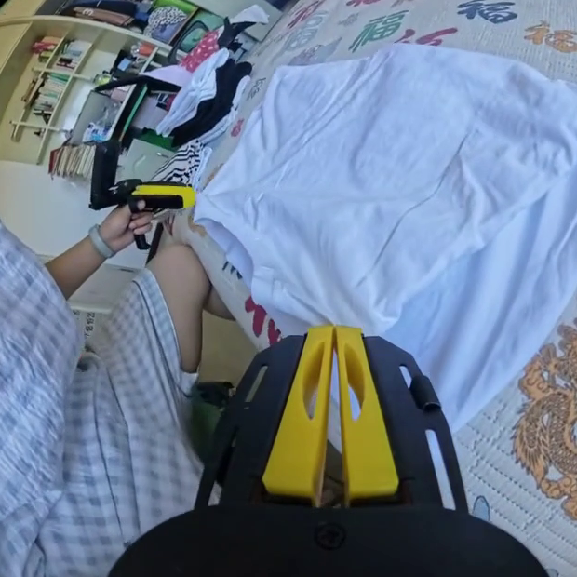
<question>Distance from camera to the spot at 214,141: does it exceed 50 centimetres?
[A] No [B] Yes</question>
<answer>B</answer>
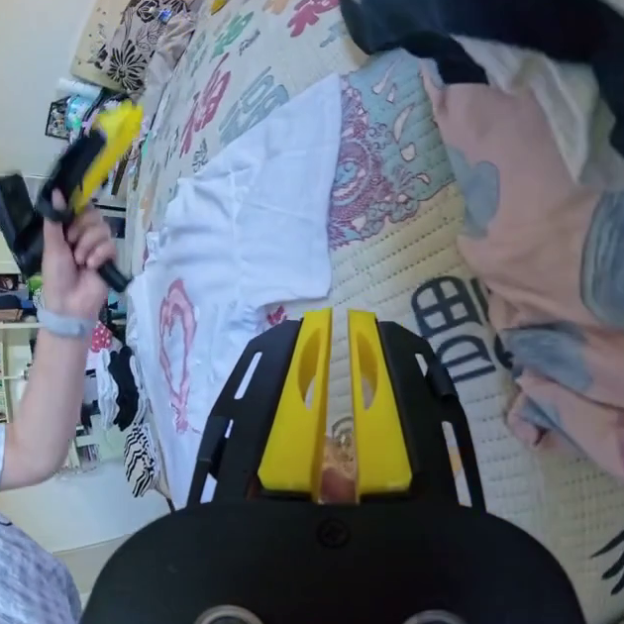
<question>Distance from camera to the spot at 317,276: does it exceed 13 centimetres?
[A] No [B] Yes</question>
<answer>B</answer>
